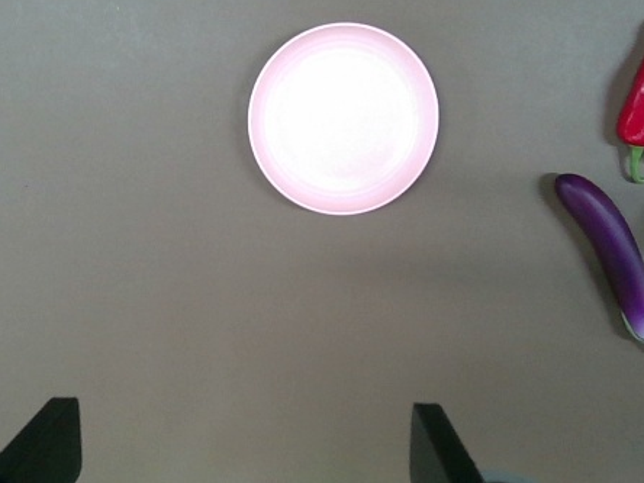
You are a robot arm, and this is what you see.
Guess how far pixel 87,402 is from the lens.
68.6 cm
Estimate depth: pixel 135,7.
57.0 cm
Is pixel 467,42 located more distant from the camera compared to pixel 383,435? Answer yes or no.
no
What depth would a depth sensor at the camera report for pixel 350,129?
60.4 cm
